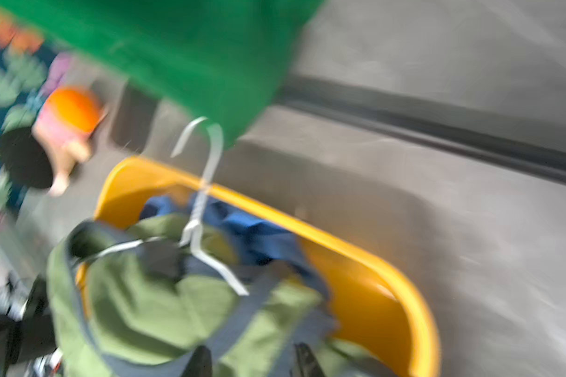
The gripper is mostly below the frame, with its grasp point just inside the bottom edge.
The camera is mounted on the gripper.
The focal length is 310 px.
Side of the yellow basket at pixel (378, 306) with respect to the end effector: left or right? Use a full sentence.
Measured against the claw, the yellow basket at pixel (378, 306) lies right.

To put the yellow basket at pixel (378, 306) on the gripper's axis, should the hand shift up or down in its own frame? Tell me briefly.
The gripper should go down.

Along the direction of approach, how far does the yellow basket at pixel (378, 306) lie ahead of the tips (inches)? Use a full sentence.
For the fingertips to be even with the yellow basket at pixel (378, 306), the arm must advance 5.0 inches.

